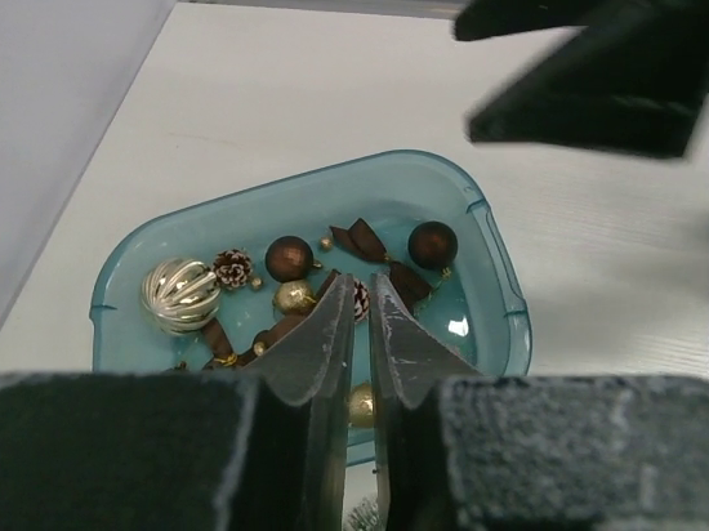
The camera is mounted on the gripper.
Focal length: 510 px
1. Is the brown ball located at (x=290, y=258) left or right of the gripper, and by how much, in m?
0.070 m left.
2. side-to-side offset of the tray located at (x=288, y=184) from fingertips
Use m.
0.071 m left.
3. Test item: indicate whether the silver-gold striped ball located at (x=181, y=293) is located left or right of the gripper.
Left.
